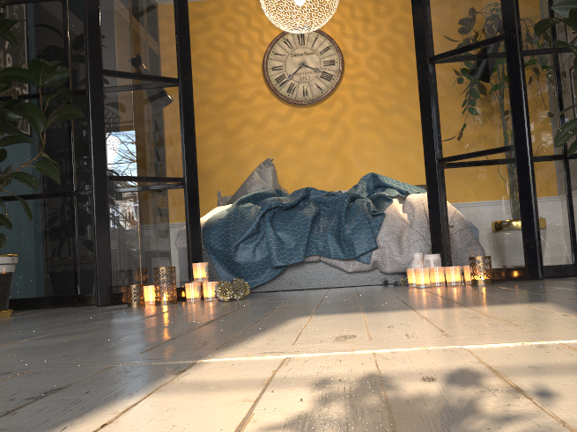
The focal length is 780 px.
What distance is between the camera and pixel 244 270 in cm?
468

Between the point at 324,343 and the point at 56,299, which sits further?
the point at 56,299

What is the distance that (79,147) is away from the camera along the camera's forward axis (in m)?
4.39

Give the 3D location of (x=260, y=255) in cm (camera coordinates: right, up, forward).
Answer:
(-17, -24, 466)

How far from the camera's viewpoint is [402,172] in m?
6.89

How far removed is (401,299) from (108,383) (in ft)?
6.46

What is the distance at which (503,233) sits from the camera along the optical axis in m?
3.89

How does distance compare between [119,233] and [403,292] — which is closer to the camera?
[403,292]

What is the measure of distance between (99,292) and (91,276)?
0.51 meters

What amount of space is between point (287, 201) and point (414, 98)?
8.15ft

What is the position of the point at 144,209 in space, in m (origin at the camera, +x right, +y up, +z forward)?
(-0.76, 0.03, 4.09)

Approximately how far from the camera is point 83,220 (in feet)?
14.3

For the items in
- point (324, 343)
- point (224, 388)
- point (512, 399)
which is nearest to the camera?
point (512, 399)

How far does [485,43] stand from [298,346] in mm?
2817

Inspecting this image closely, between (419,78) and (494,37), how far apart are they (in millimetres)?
502

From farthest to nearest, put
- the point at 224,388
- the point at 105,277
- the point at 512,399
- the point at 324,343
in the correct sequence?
the point at 105,277, the point at 324,343, the point at 224,388, the point at 512,399

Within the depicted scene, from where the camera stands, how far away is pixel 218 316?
2632 mm

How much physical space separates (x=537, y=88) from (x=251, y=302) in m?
1.95

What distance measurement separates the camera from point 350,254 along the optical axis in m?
4.59

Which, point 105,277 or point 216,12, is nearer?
point 105,277

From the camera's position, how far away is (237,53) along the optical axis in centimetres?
706

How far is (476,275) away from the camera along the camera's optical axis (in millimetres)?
3841

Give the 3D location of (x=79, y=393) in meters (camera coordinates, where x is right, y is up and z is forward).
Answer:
(-0.30, -0.25, 1.11)
